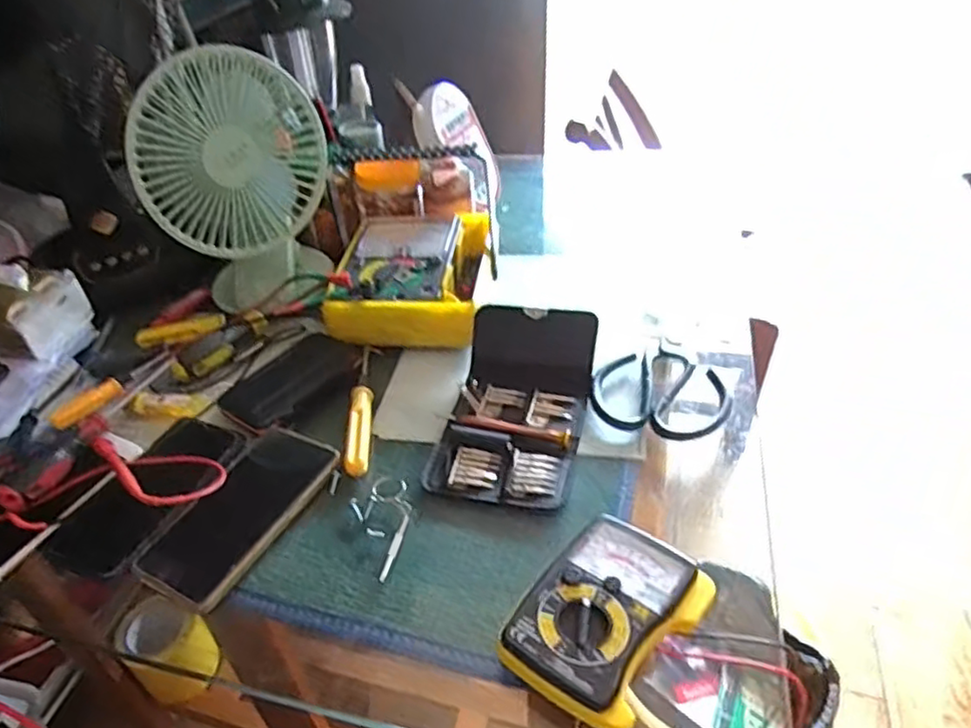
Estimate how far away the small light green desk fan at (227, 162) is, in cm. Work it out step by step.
Opposite edges: (227, 44), (227, 311)
Real span ≈ 25.2 cm
Span in pixels = 311 - 44 = 267 px
Focal length ≈ 660 px
Depth = focal length * real span / span in pixels = 660 * 25.2 / 267 = 62.3 cm
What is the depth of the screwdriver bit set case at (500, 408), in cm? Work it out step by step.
Opposite edges: (538, 308), (490, 504)
Real span ≈ 16.4 cm
Span in pixels = sqrt((538 - 490)^2 + (504 - 308)^2) = 202 px
Depth = focal length * real span / span in pixels = 660 * 16.4 / 202 = 53.6 cm
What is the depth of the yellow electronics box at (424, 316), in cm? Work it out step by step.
Opposite edges: (321, 305), (475, 305)
Real span ≈ 15.6 cm
Span in pixels = 475 - 321 = 154 px
Depth = focal length * real span / span in pixels = 660 * 15.6 / 154 = 66.9 cm
